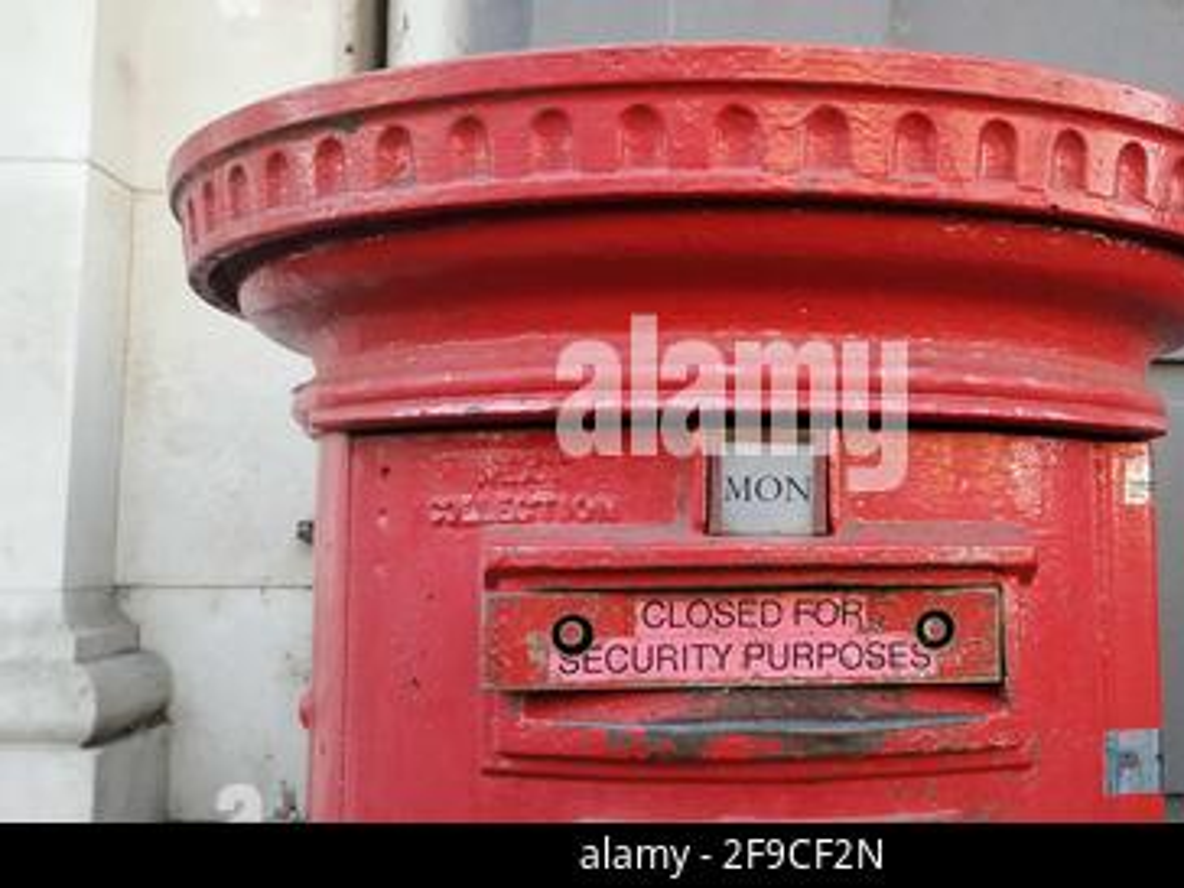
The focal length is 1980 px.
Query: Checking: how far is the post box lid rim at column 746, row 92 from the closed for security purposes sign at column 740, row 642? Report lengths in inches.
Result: distance from the post box lid rim at column 746, row 92 to the closed for security purposes sign at column 740, row 642 is roughly 11.1 inches
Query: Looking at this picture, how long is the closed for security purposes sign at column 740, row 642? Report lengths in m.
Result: Along its longest axis, the closed for security purposes sign at column 740, row 642 measures 0.268 metres.
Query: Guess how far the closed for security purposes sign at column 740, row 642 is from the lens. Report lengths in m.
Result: The closed for security purposes sign at column 740, row 642 appears at a camera distance of 1.029 metres.
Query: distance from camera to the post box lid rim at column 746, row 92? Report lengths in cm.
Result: In this image, the depth of the post box lid rim at column 746, row 92 is roughly 99.5 centimetres.
